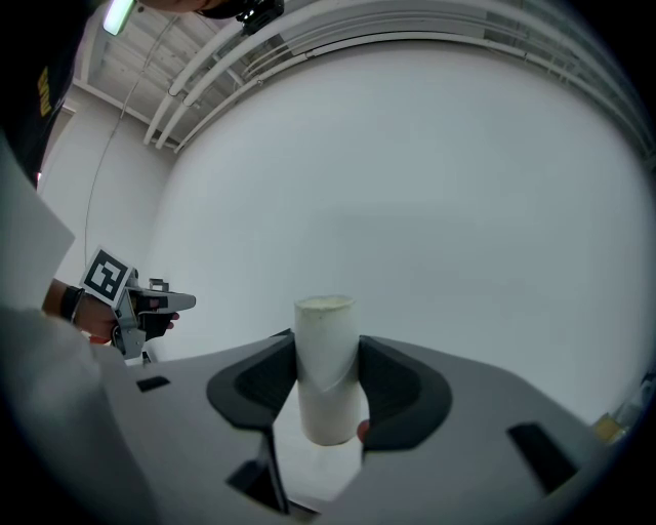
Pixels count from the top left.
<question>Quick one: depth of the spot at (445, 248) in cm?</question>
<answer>25.2 centimeters</answer>
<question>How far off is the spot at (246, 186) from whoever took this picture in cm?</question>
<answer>49.0 centimeters</answer>
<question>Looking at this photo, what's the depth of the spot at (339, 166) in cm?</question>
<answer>35.9 centimeters</answer>
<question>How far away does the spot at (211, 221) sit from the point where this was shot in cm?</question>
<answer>54.7 centimeters</answer>
